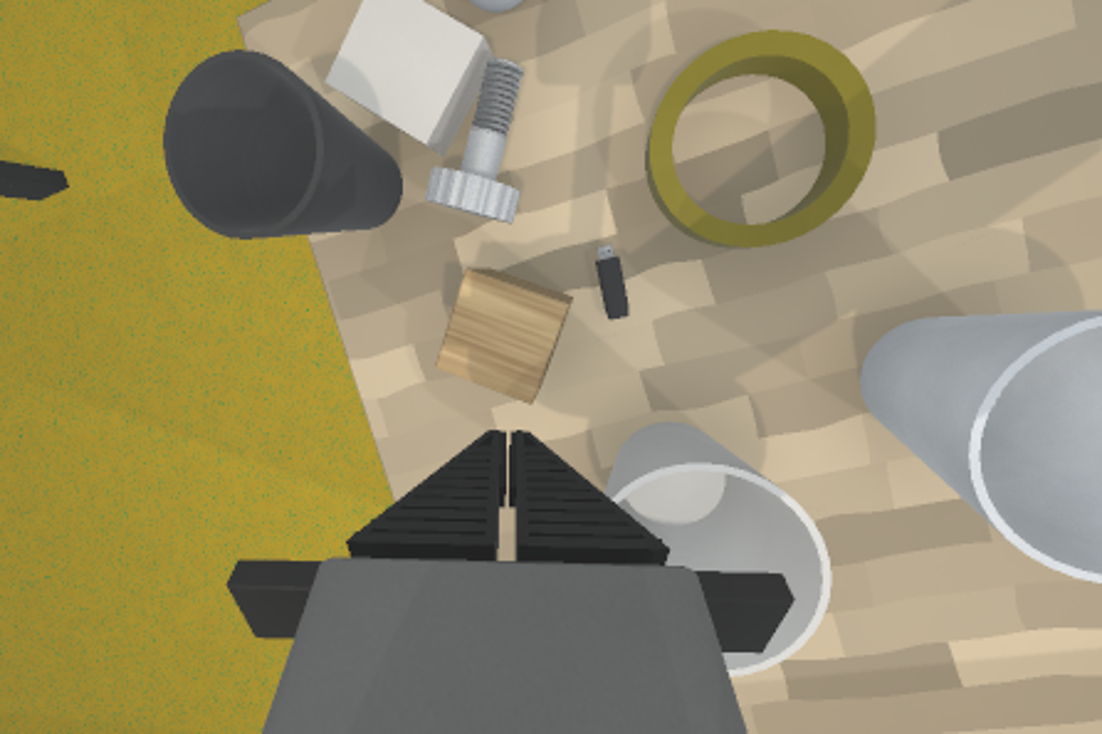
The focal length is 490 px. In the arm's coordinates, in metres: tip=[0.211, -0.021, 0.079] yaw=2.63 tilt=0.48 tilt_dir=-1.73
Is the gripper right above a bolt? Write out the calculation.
Bolt: pixel (483, 151)
Where the gripper would land: (545, 368)
Offset right in the picture ≈ -0.036 m
Offset up in the picture ≈ 0.105 m
Picture right, in the arm's axes = (cos(yaw), sin(yaw)) = (cos(2.63), sin(2.63)) = (-0.872, 0.490)
Picture up, in the arm's axes = (-sin(yaw), cos(yaw)) = (-0.490, -0.872)
Move = offset right × picture right + offset up × picture up = -0.036 × (-0.872, 0.490) + 0.105 × (-0.490, -0.872) = (-0.020, -0.109) m
New position = tip + move = (0.211, -0.021) + (-0.020, -0.109) = (0.191, -0.130) m
Distance to move = √((-0.020)² + (-0.109)²) = 0.111 m
Lined up (within 0.02 m)? 0.111 ≥ 0.02, so no
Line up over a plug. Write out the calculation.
Plug: pixel (611, 282)
Where the gripper would land: (545, 368)
Offset right in the picture ≈ 0.030 m
Offset up in the picture ≈ 0.040 m
Picture right, in the arm's axes = (cos(yaw), sin(yaw)) = (cos(2.63), sin(2.63)) = (-0.872, 0.490)
Picture up, in the arm's axes = (-sin(yaw), cos(yaw)) = (-0.490, -0.872)
Move = offset right × picture right + offset up × picture up = 0.030 × (-0.872, 0.490) + 0.040 × (-0.490, -0.872) = (-0.046, -0.020) m
New position = tip + move = (0.211, -0.021) + (-0.046, -0.020) = (0.165, -0.041) m
Distance to move = √((-0.046)² + (-0.020)²) = 0.050 m
Already lined up (within 0.02 m)? 0.050 ≥ 0.02, so no
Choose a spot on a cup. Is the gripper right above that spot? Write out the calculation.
Cup: pixel (725, 525)
Where the gripper would land: (545, 368)
Offset right in the picture ≈ 0.094 m
Offset up in the picture ≈ -0.086 m
Picture right, in the arm's axes = (cos(yaw), sin(yaw)) = (cos(2.63), sin(2.63)) = (-0.872, 0.490)
Picture up, in the arm's axes = (-sin(yaw), cos(yaw)) = (-0.490, -0.872)
Move = offset right × picture right + offset up × picture up = 0.094 × (-0.872, 0.490) + (-0.086) × (-0.490, -0.872) = (-0.040, 0.121) m
New position = tip + move = (0.211, -0.021) + (-0.040, 0.121) = (0.171, 0.100) m
Distance to move = √((-0.040)² + 0.121²) = 0.127 m
Lined up (within 0.02 m)? 0.127 ≥ 0.02, so no
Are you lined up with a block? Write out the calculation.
Block: pixel (411, 65)
Where the gripper would land: (545, 368)
Offset right in the picture ≈ -0.075 m
Offset up in the picture ≈ 0.150 m
Picture right, in the arm's axes = (cos(yaw), sin(yaw)) = (cos(2.63), sin(2.63)) = (-0.872, 0.490)
Picture up, in the arm's axes = (-sin(yaw), cos(yaw)) = (-0.490, -0.872)
Move = offset right × picture right + offset up × picture up = -0.075 × (-0.872, 0.490) + 0.150 × (-0.490, -0.872) = (-0.008, -0.168) m
New position = tip + move = (0.211, -0.021) + (-0.008, -0.168) = (0.203, -0.189) m
Distance to move = √((-0.008)² + (-0.168)²) = 0.168 m
Lined up (within 0.02 m)? 0.168 ≥ 0.02, so no
